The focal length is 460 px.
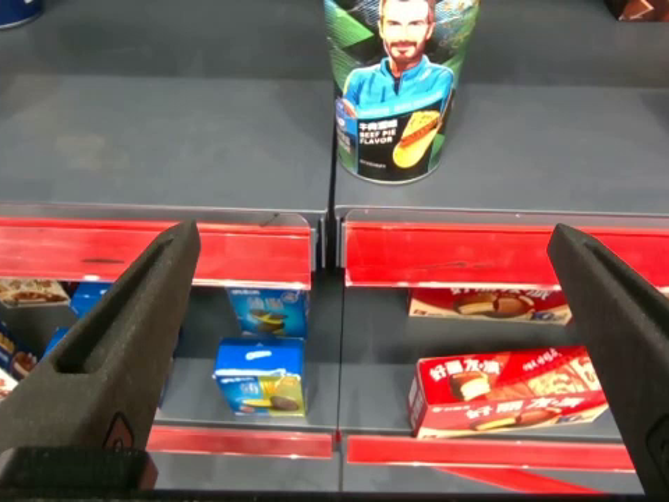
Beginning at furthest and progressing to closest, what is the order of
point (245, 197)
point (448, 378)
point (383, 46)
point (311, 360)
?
point (311, 360), point (448, 378), point (245, 197), point (383, 46)

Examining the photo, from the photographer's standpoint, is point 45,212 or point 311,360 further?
point 311,360

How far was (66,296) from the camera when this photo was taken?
25.99 inches

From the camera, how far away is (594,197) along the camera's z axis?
0.277 metres

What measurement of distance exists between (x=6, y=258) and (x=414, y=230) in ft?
0.816

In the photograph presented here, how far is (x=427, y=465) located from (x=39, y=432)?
0.607 metres

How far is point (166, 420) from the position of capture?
22.84 inches

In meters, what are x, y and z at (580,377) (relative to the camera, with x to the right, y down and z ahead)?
(0.276, 0.142, 0.508)

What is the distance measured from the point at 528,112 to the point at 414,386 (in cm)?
33.6

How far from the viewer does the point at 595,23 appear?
404mm

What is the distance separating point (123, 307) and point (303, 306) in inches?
19.31

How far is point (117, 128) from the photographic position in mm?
323

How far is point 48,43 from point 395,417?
539 mm

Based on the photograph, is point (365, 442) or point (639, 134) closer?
point (639, 134)

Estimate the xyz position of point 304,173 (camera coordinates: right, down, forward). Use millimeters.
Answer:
(-20, -50, 298)

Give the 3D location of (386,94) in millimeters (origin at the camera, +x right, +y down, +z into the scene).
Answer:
(28, -84, 246)

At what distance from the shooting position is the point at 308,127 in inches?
12.81

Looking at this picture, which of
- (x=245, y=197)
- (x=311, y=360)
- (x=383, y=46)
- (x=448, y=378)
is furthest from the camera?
(x=311, y=360)

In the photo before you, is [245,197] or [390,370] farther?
[390,370]

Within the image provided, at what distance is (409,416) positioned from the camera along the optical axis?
1.918ft

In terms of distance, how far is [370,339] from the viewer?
648 millimetres

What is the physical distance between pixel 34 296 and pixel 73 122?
43.8cm

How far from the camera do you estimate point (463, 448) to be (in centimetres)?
57.5
